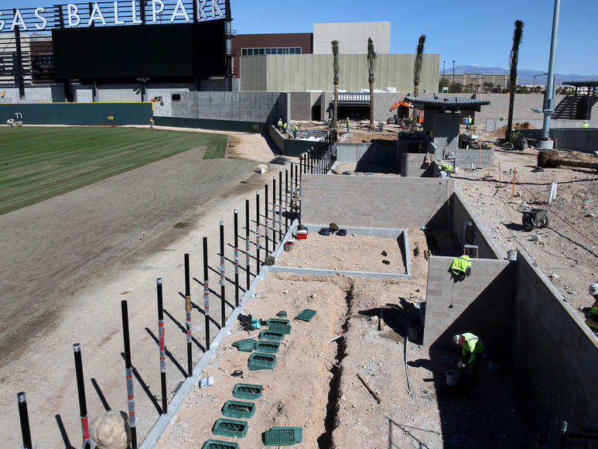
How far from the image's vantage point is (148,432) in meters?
8.95

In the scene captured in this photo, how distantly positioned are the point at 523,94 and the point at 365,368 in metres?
65.3

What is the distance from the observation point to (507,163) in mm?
34501

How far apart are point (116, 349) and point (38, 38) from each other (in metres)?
80.1

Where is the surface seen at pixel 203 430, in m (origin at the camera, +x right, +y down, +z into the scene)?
(-1.68, 3.58, 9.19)

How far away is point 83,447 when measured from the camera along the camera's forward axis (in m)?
7.88

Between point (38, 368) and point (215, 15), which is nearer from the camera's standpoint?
point (38, 368)

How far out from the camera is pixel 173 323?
1296cm

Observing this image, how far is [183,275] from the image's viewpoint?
16.4 meters

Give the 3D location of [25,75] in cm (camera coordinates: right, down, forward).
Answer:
(-4039, -2203, 7493)

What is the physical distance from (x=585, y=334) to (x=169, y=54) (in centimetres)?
6381

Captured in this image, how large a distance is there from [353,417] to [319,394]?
3.51 feet

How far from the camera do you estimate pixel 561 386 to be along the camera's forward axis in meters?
9.08

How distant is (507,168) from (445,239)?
15.3 metres

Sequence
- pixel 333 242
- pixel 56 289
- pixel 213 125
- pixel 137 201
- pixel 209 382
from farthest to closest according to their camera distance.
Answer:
pixel 213 125, pixel 137 201, pixel 333 242, pixel 56 289, pixel 209 382

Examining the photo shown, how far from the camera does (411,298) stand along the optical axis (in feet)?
49.6

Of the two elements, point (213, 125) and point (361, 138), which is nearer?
point (361, 138)

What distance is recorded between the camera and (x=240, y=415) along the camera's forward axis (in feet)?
31.5

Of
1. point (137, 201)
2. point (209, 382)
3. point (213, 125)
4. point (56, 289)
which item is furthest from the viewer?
point (213, 125)

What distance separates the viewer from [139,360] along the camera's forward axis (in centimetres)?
1119

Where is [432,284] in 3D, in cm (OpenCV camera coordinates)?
(309, 138, 1242)

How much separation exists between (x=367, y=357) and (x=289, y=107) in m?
45.3
